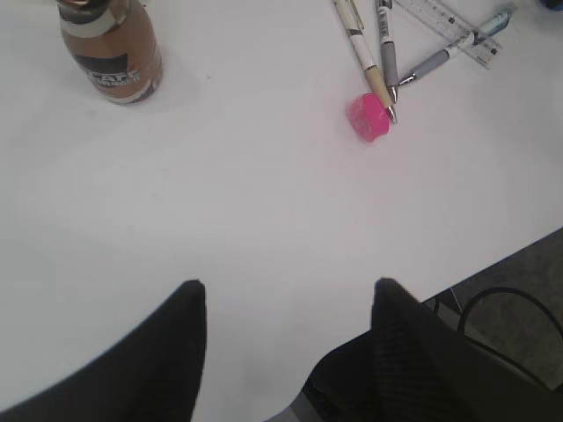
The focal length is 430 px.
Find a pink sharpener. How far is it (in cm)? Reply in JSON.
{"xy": [366, 113], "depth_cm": 35.8}
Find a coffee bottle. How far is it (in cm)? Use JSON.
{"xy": [108, 34], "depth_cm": 25.8}
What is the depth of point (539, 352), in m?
1.331
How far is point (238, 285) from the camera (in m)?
0.360
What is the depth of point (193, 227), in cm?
35.8
